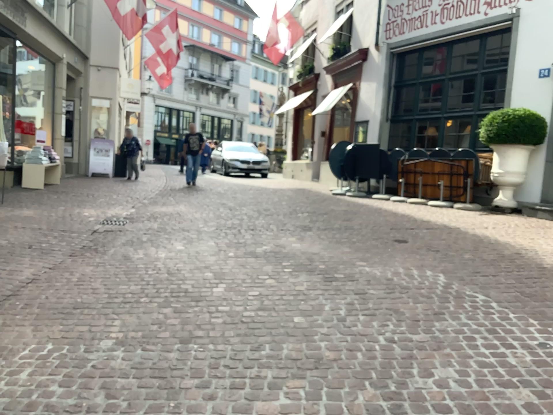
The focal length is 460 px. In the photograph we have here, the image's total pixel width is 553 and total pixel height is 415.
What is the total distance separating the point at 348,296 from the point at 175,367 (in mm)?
1590

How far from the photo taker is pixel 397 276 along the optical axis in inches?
164

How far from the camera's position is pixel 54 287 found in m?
3.87

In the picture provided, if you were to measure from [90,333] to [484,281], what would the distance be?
3200 mm

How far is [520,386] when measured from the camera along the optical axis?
93.6 inches

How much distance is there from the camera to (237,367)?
8.40 feet

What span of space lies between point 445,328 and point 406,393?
0.88 meters

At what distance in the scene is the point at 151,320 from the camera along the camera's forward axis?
321 centimetres

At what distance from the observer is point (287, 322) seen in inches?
125

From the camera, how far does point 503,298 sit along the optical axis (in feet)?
11.9

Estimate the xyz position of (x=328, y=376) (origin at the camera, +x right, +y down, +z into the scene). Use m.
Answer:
(0.30, 0.90, 2.48)

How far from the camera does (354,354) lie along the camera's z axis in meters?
2.72

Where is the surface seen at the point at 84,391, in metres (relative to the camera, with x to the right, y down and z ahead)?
(-0.95, 0.92, 2.34)

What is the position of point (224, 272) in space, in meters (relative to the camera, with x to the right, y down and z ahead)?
(-0.43, 0.59, 4.26)

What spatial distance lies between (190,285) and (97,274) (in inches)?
36.3

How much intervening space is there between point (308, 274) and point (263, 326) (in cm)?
120

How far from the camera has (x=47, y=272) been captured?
4250mm
